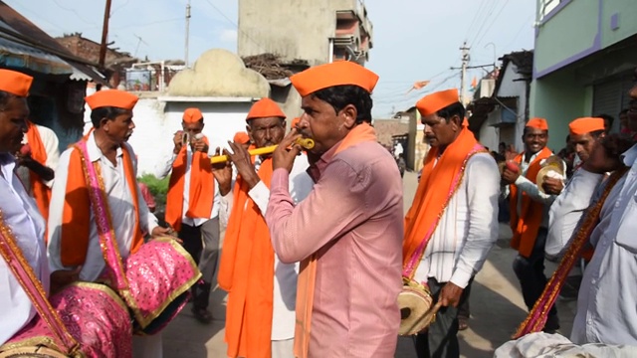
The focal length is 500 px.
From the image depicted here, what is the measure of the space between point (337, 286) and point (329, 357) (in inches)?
10.3

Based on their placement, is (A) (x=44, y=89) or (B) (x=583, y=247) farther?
(A) (x=44, y=89)

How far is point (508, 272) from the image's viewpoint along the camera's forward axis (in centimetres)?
720

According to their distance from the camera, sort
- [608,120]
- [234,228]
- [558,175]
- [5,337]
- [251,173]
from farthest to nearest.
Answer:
[608,120] → [558,175] → [234,228] → [251,173] → [5,337]

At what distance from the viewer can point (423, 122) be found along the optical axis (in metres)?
3.21

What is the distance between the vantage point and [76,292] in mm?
2387

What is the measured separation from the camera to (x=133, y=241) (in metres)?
3.23

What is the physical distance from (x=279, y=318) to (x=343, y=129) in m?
1.42

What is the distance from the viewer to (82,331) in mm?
2189

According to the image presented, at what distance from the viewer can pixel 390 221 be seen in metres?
1.85

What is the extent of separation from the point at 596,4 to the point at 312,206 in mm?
8800

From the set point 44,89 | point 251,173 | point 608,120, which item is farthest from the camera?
point 44,89

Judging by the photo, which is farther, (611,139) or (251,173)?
(251,173)

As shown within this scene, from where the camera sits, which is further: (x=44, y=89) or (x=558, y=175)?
(x=44, y=89)

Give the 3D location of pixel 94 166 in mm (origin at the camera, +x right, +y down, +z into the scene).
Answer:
(-1349, -75, 2992)

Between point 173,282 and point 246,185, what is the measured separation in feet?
2.33

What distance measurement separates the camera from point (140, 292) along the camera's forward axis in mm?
2773

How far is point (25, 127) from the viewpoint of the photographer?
2256 mm

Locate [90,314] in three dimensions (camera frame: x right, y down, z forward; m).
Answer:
(-1.06, 0.63, 2.30)

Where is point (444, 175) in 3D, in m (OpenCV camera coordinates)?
(0.78, -0.02, 3.09)

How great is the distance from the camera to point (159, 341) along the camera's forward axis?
3.43 metres

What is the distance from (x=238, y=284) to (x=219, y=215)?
8.37 feet

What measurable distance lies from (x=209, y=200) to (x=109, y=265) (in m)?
2.28
